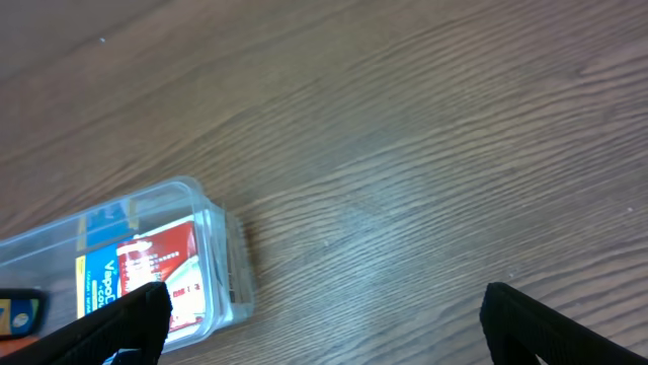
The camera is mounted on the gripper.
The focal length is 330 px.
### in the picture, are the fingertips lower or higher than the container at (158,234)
lower

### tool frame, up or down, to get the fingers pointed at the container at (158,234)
down

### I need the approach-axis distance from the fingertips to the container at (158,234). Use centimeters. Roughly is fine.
18

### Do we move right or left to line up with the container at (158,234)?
left

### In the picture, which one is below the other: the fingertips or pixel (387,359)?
pixel (387,359)

